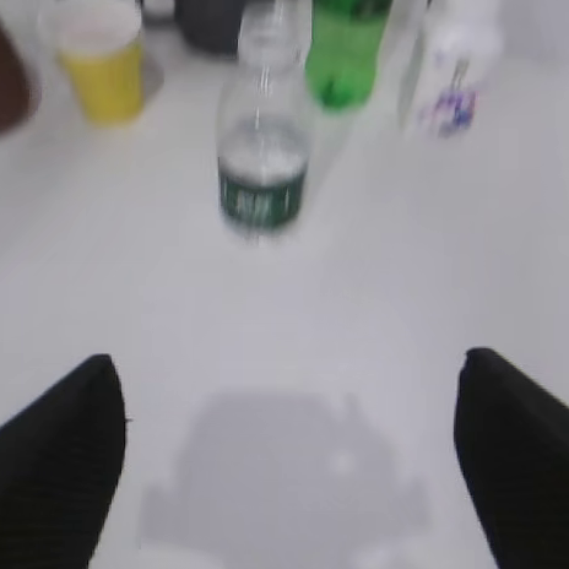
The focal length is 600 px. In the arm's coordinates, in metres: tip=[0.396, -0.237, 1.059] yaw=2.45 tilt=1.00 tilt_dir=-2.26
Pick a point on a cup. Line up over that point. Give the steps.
Cup: pixel (95, 39)
Where the gripper would land: (288, 563)
Gap right in the picture ~ -0.140 m
Gap up in the picture ~ 0.343 m
Picture right, in the arm's axes = (cos(yaw), sin(yaw)) = (cos(2.45), sin(2.45)) = (-0.770, 0.638)
Picture up, in the arm's axes = (-sin(yaw), cos(yaw)) = (-0.638, -0.770)
Move = gap right * picture right + gap up * picture up = -0.140 * (-0.770, 0.638) + 0.343 * (-0.638, -0.770) = (-0.111, -0.353) m
New position = tip + move = (0.396, -0.237) + (-0.111, -0.353) = (0.285, -0.590) m
Length of the move = sqrt((-0.111)**2 + (-0.353)**2) = 0.370 m
Lined up to begin with (within 0.02 m)? 0.370 >= 0.02, so no
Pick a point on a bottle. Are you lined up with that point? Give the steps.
Bottle: pixel (264, 146)
Where the gripper would land: (288, 563)
Gap right in the picture ~ -0.013 m
Gap up in the picture ~ 0.193 m
Picture right, in the arm's axes = (cos(yaw), sin(yaw)) = (cos(2.45), sin(2.45)) = (-0.770, 0.638)
Picture up, in the arm's axes = (-sin(yaw), cos(yaw)) = (-0.638, -0.770)
Move = gap right * picture right + gap up * picture up = -0.013 * (-0.770, 0.638) + 0.193 * (-0.638, -0.770) = (-0.113, -0.157) m
New position = tip + move = (0.396, -0.237) + (-0.113, -0.157) = (0.283, -0.394) m
Length of the move = sqrt((-0.113)**2 + (-0.157)**2) = 0.193 m
Lined up (within 0.02 m)? 0.193 >= 0.02, so no
